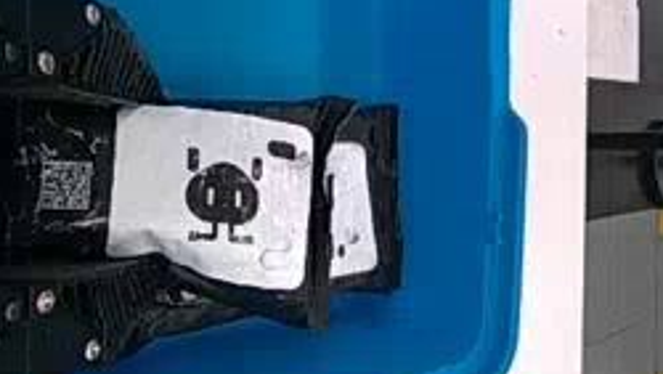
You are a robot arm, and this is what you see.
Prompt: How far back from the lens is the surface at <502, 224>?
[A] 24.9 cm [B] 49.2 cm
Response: [A]

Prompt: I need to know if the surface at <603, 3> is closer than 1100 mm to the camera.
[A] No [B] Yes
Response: [A]

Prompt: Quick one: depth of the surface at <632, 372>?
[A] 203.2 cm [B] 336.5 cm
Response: [A]

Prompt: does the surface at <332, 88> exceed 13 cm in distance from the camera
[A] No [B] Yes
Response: [B]

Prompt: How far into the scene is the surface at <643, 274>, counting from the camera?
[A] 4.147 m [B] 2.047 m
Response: [B]

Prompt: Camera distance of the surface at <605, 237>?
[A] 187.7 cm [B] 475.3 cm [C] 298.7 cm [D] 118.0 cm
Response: [A]

